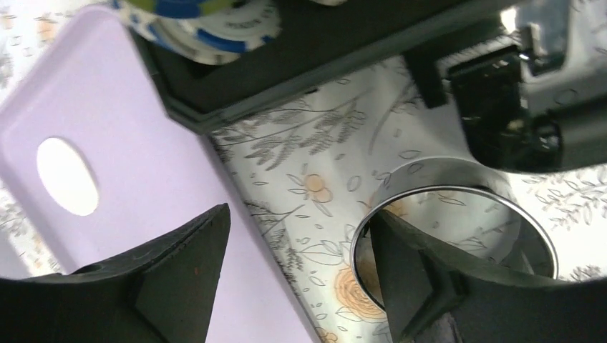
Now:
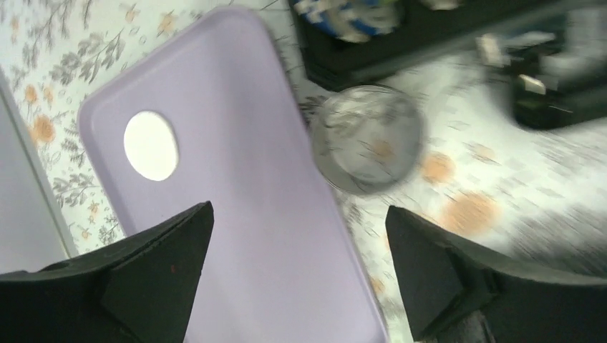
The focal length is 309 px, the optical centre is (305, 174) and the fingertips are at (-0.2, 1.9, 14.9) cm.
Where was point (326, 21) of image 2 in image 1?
[160, 37]
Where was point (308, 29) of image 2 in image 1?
[152, 48]
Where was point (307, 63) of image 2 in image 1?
[163, 97]
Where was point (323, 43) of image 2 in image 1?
[176, 66]
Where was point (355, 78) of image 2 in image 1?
[226, 116]
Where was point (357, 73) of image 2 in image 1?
[228, 110]
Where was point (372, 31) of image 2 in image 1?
[239, 45]
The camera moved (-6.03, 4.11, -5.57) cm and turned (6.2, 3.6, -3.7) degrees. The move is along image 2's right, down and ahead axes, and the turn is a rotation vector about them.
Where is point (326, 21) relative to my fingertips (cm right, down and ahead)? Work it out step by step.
In image 1: (160, 37)
Lens distortion: small
With the camera's turn undone = (160, 37) rotated by (-6.2, -3.6, 3.7) degrees = (151, 62)
Shift in x = 151 - 326 = -175 px
Pixels from centre = 151 - 305 = -154 px
Depth = (focal length · move right - pixels from centre · move ahead) / shift = (309 · (-6.03) - (-154) · (-5.57)) / (-175) = (-1863.27 - 857.78) / (-175) = -2721.05 / (-175) = 15.5 cm
Right of the camera = (x - centre x) · depth / focal length = (326 - 305) · 15.5 / 309 = 1.1 cm
Down from the camera = (y - centre y) · depth / focal length = (21 - 174) · 15.5 / 309 = -7.7 cm
From the fingertips = (right, down, depth) - fingertips = (1.1, -7.7, 15.5) - (-0.2, 1.9, 14.9) = (1.3, -9.6, 0.6) cm
Between the fingers? no
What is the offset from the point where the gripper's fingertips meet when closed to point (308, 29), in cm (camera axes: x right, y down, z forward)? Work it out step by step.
In image 1: (152, 48)
Lens distortion: small
With the camera's turn undone = (152, 48) rotated by (-6.2, -3.6, 3.7) degrees = (141, 72)
Shift in x = 141 - 308 = -167 px
Pixels from centre = 141 - 305 = -164 px
Depth = (focal length · move right - pixels from centre · move ahead) / shift = (309 · (-6.03) - (-164) · (-5.57)) / (-167) = (-1863.27 - 913.48) / (-167) = -2776.75 / (-167) = 16.6 cm
Right of the camera = (x - centre x) · depth / focal length = (308 - 305) · 16.6 / 309 = 0.2 cm
Down from the camera = (y - centre y) · depth / focal length = (29 - 174) · 16.6 / 309 = -7.8 cm
From the fingertips = (right, down, depth) - fingertips = (0.2, -7.8, 16.6) - (-0.2, 1.9, 14.9) = (0.4, -9.7, 1.7) cm
Between the fingers? no
